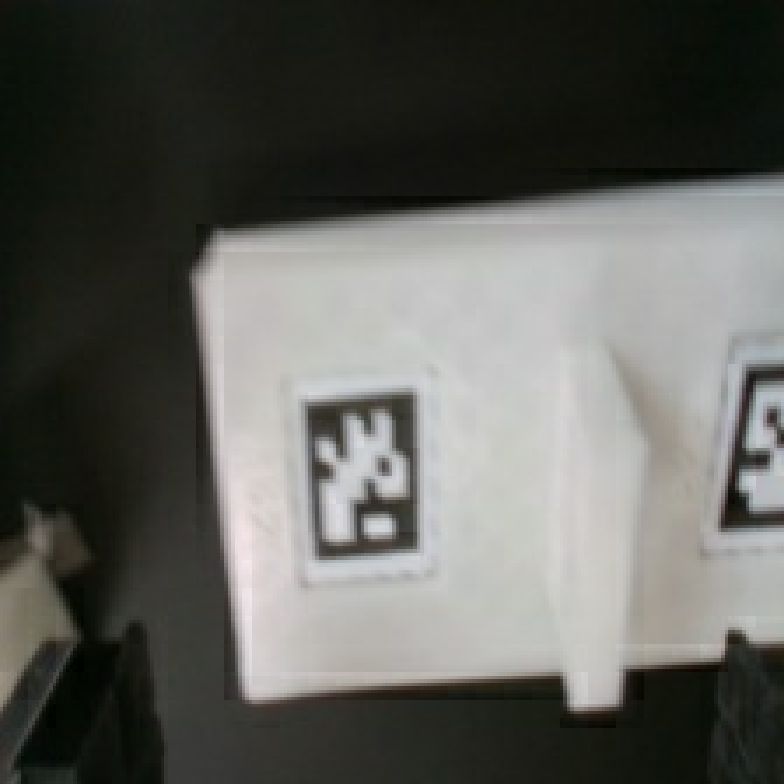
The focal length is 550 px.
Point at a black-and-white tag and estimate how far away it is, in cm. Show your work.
Position in the image: (362, 456)
Endpoints: (300, 482), (429, 475)
Size in the image = √((429 - 300)² + (482 - 475)²) = 129 px
True size ≈ 2.3 cm
Depth = focal length · true size / size in the image = 550 · 2.3 / 129 = 9.8 cm
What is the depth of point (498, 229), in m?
0.091
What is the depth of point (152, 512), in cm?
11.5
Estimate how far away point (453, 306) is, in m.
0.090
